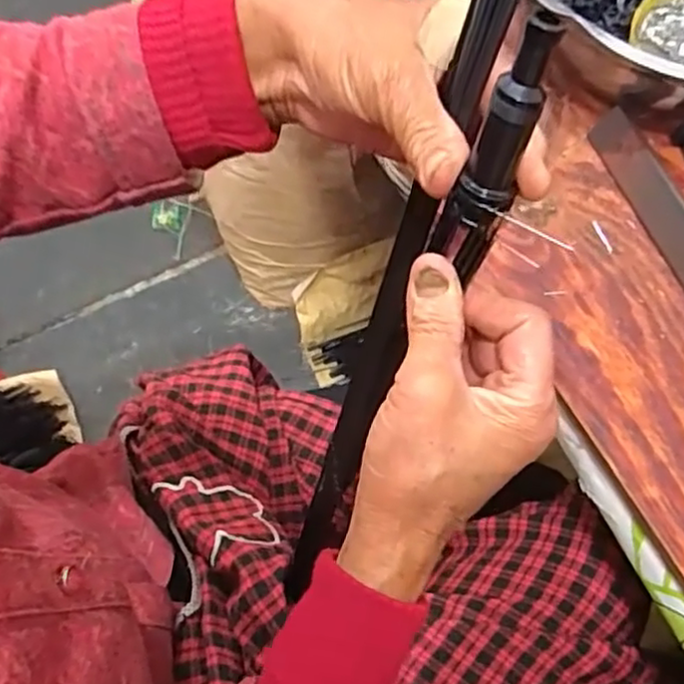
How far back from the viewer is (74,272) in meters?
1.51

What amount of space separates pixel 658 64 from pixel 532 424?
26.9 centimetres

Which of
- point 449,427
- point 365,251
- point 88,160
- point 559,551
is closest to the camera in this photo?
point 449,427

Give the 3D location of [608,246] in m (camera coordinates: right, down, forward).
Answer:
(0.172, -0.060, 0.429)

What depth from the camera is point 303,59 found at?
306 mm

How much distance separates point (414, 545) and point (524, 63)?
0.572ft

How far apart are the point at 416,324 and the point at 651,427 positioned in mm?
179

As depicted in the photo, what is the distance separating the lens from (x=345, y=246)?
1.24 meters

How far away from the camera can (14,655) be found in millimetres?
221

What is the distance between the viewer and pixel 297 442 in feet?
1.83

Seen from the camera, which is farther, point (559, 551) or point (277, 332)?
point (277, 332)

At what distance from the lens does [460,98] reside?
29.0cm

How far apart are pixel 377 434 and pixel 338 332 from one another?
103.5cm

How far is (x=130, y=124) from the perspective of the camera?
0.34 metres

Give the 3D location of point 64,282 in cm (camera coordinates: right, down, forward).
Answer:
(-57.4, -11.1, 150.5)

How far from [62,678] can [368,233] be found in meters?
1.05

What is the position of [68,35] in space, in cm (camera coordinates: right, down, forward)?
(-12.0, -13.3, 34.0)

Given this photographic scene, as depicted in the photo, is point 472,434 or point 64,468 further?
point 64,468

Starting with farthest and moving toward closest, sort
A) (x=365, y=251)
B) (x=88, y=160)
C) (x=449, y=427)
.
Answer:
(x=365, y=251) → (x=88, y=160) → (x=449, y=427)

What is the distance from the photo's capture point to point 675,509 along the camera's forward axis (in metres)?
0.34

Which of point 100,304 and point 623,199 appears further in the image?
point 100,304

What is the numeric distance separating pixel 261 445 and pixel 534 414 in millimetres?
309

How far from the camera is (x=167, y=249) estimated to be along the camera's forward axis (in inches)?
58.74
